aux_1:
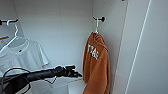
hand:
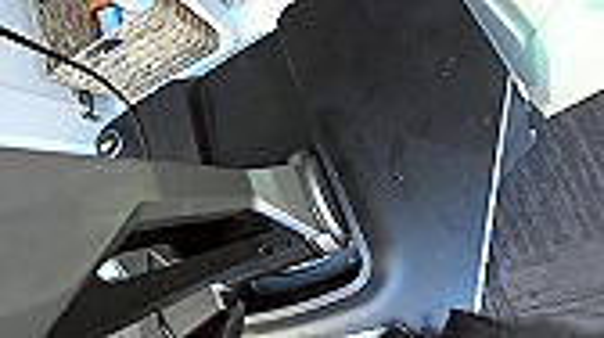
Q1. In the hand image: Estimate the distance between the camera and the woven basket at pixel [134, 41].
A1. 60.8 cm

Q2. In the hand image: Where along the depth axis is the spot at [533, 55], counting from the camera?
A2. 43.3 cm

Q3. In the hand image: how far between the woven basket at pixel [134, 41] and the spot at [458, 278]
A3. 66.8 cm

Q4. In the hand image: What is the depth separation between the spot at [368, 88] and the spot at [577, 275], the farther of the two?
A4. 14.9 cm

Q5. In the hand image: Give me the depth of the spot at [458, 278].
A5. 33.7 cm

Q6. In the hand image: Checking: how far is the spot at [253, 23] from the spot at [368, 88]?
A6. 41.2 cm

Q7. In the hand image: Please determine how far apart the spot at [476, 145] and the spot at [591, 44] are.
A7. 15.9 cm

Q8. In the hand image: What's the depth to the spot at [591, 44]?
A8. 33.5 cm

